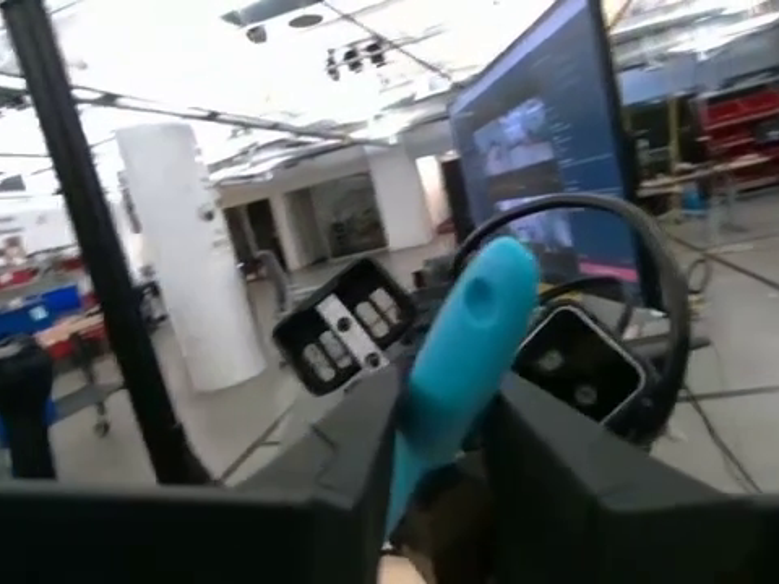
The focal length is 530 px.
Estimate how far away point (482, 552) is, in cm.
15.8
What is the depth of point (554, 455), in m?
0.07
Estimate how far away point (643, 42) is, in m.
4.91
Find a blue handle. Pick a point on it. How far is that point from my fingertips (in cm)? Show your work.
Where the fingertips would meet: at (440, 383), depth ≈ 10.9 cm
Blue handle: at (463, 351), depth ≈ 8.6 cm
Ahead = object depth − fingertip depth = 8.6 − 10.9 = -2.3 cm
Right of the fingertips ≈ 0.1 cm
Down from the fingertips ≈ -0.9 cm
Total distance = √(ahead² + right² + down²) = √((-2.3)² + 0.1² + (-0.9)²) = 2.5 cm
